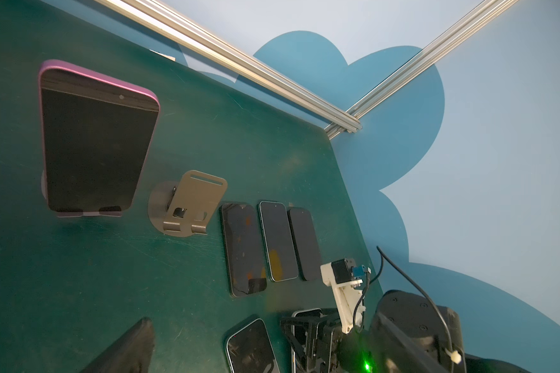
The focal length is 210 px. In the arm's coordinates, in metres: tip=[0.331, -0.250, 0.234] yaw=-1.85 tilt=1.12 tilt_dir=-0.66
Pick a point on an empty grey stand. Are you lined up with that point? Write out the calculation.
Empty grey stand: at (188, 203)
Where the gripper would land if lowered straight down: (142, 335)
Error right in the picture ≈ 0.005 m
Error up in the picture ≈ 0.129 m
Picture right, in the arm's axes = (cos(yaw), sin(yaw)) = (cos(-1.85), sin(-1.85)) = (-0.276, -0.961)
Picture up, in the arm's axes = (-sin(yaw), cos(yaw)) = (0.961, -0.276)
Move = error right · picture right + error up · picture up = 0.005 · (-0.276, -0.961) + 0.129 · (0.961, -0.276) = (0.123, -0.040) m
Goal = tip + move = (0.331, -0.250) + (0.123, -0.040) = (0.454, -0.290) m
Distance to move = √(0.123² + (-0.040)²) = 0.129 m
Lined up (within 0.02 m)? 0.129 ≥ 0.02, so no
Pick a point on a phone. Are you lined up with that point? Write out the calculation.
Phone: at (93, 146)
Where the gripper would land if lowered straight down: (142, 335)
Error right in the picture ≈ -0.093 m
Error up in the picture ≈ 0.120 m
Picture right, in the arm's axes = (cos(yaw), sin(yaw)) = (cos(-1.85), sin(-1.85)) = (-0.276, -0.961)
Picture up, in the arm's axes = (-sin(yaw), cos(yaw)) = (0.961, -0.276)
Move = error right · picture right + error up · picture up = -0.093 · (-0.276, -0.961) + 0.120 · (0.961, -0.276) = (0.141, 0.056) m
Goal = tip + move = (0.331, -0.250) + (0.141, 0.056) = (0.472, -0.194) m
Distance to move = √(0.141² + 0.056²) = 0.152 m
Lined up (within 0.02 m)? 0.152 ≥ 0.02, so no
